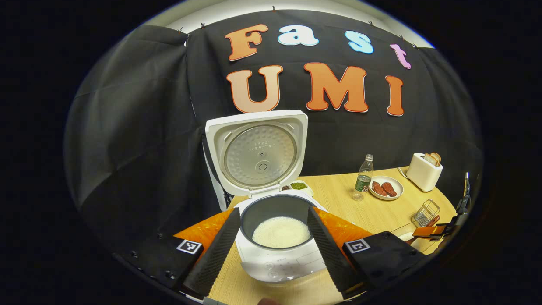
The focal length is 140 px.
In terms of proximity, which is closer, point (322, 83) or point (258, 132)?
point (258, 132)

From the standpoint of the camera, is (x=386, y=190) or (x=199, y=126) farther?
(x=199, y=126)

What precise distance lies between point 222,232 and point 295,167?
324 millimetres

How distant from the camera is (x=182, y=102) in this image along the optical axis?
0.717 metres

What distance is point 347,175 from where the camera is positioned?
691 mm

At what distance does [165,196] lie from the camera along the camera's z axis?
1.783 ft

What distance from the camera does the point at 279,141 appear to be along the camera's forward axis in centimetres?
33.5

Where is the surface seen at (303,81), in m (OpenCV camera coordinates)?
(0.162, -0.405, 0.604)

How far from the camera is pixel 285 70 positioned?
60.2cm

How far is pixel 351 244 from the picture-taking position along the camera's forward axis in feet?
0.193

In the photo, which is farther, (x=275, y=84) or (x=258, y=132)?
(x=275, y=84)

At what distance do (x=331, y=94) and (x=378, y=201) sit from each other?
1.983 ft

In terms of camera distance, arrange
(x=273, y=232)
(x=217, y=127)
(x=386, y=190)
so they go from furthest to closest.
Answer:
(x=386, y=190), (x=273, y=232), (x=217, y=127)

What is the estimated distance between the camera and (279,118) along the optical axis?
295mm

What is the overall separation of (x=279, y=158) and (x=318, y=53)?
2.114ft

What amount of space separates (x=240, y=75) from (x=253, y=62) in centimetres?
11.7

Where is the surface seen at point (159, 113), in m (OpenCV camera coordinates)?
(-0.582, -0.235, 0.529)

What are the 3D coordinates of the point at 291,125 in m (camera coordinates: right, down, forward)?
(0.048, -0.072, 0.314)

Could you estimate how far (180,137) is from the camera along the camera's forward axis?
71.2 centimetres

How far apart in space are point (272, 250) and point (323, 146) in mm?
634

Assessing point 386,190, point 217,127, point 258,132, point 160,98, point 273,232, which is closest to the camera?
point 217,127

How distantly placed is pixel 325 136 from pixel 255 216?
0.556 meters

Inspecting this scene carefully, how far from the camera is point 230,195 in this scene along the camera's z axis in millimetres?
1142
